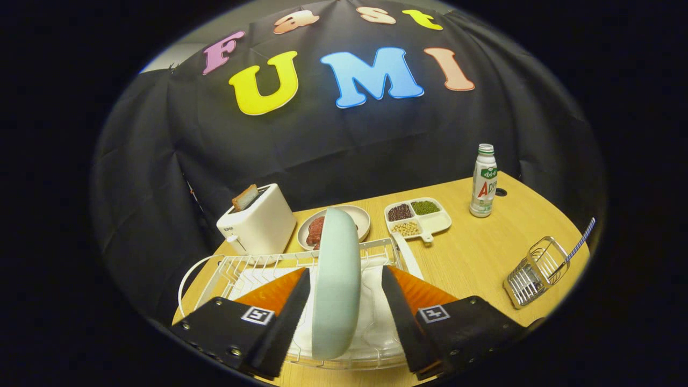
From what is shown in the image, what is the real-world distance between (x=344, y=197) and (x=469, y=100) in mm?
771

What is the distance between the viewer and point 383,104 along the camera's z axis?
1.823 ft

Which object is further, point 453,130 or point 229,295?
point 453,130

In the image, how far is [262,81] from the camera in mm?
489

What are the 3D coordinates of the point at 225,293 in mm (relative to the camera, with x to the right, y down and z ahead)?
(-292, 251, 281)

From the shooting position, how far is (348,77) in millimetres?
504

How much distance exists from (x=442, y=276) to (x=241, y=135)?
821 millimetres

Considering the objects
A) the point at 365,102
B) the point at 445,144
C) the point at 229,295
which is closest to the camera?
the point at 229,295

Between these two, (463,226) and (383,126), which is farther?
(383,126)

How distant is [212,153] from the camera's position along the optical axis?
0.580 meters

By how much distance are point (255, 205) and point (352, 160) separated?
414 millimetres

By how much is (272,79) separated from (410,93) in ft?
1.825

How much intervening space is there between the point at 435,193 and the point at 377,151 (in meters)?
0.275

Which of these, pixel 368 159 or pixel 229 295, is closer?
pixel 229 295

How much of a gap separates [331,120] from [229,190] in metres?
0.555

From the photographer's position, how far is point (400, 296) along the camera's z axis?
0.303 feet

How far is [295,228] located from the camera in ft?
1.665

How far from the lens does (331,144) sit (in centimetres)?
62.1

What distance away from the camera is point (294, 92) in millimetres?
525

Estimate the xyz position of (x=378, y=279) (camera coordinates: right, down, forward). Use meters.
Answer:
(0.055, 0.165, 0.289)

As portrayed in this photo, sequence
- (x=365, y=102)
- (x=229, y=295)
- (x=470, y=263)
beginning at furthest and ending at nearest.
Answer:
(x=365, y=102)
(x=229, y=295)
(x=470, y=263)

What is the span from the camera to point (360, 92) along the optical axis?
1.751ft

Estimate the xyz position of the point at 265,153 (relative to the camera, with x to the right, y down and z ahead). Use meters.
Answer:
(-0.327, -0.211, 0.619)
